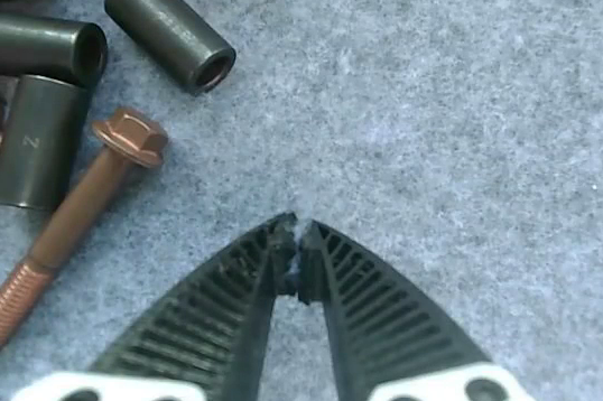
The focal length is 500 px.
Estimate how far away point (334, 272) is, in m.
0.106
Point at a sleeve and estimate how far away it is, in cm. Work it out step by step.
Position in the image: (168, 30)
Edge pixels: (148, 52), (191, 7)
Size in the image = √((191 - 148)² + (52 - 7)²) = 62 px
True size ≈ 1.7 cm
Distance from the camera = focal length · true size / size in the image = 500 · 1.7 / 62 = 13.7 cm
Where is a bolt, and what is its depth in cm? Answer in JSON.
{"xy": [82, 201], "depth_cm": 12.7}
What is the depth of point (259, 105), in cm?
14.4
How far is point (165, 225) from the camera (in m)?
0.140
